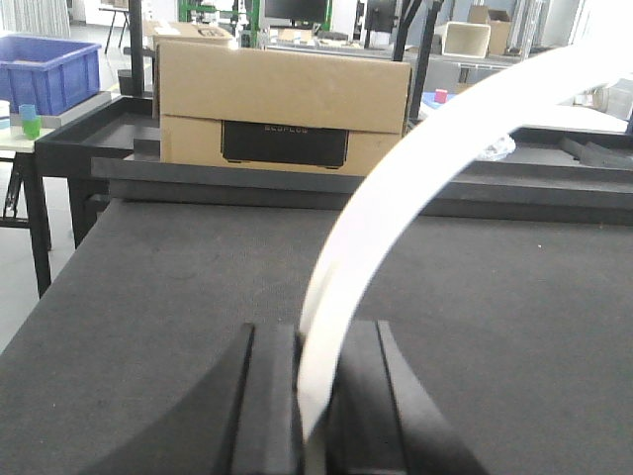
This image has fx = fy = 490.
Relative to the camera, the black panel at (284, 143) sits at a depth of 91.8 cm.
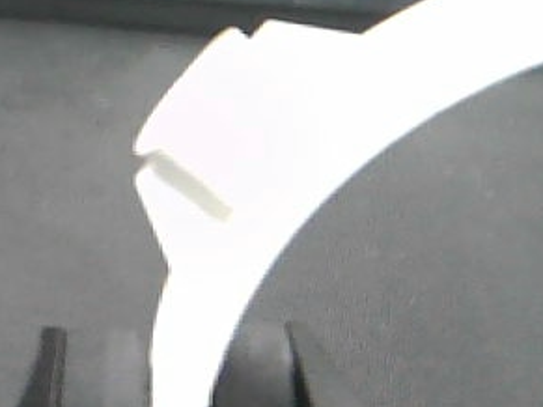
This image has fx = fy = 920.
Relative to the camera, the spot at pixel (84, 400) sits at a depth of 9.5 cm.
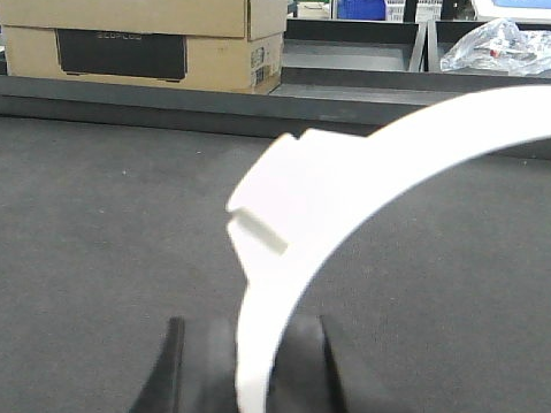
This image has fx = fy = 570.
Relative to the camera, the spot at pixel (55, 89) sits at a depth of 99.0 cm.
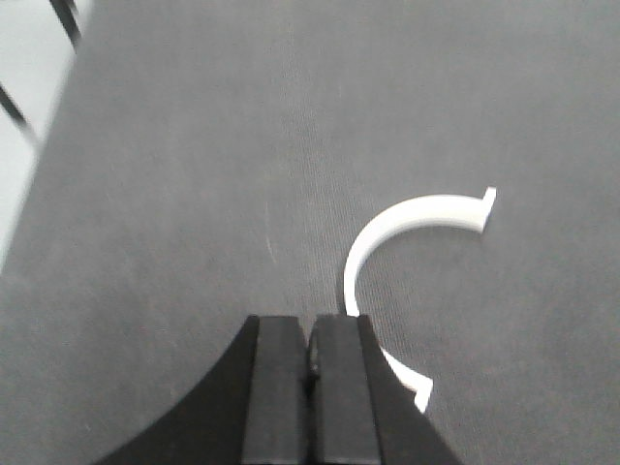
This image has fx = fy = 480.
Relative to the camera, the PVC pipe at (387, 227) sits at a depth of 39.8 cm.
